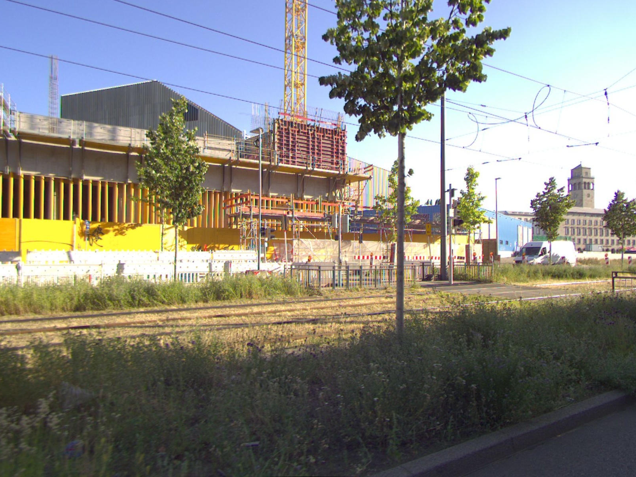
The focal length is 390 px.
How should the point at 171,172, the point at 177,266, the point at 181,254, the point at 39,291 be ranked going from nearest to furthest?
the point at 39,291
the point at 171,172
the point at 177,266
the point at 181,254

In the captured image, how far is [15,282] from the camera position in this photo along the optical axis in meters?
9.77

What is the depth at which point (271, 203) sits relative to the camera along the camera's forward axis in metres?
31.0

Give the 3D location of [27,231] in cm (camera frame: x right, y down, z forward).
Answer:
(-1263, -27, 1673)

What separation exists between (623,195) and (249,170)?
29062mm

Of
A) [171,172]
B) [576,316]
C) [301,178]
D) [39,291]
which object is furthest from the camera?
[301,178]

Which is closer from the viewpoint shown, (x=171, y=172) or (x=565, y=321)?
(x=565, y=321)

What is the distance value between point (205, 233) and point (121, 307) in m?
15.7

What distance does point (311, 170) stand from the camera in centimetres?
3155

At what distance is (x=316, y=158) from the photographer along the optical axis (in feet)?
108

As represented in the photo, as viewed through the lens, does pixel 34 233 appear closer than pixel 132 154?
Yes

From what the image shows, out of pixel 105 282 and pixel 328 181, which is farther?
pixel 328 181

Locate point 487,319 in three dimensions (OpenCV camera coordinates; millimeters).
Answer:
(2194, 1009, 5113)

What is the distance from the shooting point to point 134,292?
10.6m

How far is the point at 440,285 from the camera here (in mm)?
15982

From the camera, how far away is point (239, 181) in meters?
29.3

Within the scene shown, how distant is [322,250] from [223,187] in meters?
8.70

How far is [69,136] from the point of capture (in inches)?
872

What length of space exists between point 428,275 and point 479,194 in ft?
55.4

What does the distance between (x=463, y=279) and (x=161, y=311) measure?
1393cm

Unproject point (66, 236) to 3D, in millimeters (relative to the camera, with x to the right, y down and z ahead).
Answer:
(-11581, -95, 17814)

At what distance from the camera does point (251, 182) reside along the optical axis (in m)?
29.8

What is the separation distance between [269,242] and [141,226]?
8806 millimetres
